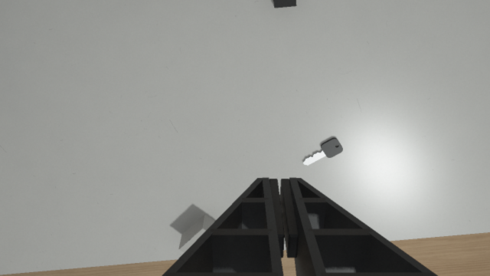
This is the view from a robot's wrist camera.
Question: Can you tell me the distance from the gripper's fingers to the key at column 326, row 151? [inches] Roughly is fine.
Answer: 13 inches

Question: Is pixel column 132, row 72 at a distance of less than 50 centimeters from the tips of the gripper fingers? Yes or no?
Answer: yes

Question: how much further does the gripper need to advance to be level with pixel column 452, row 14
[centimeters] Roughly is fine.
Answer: 28 centimeters

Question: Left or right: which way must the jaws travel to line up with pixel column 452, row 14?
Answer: right

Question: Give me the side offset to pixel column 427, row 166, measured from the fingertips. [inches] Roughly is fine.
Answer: right: 8 inches

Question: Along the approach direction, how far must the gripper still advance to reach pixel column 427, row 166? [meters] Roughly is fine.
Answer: 0.28 meters

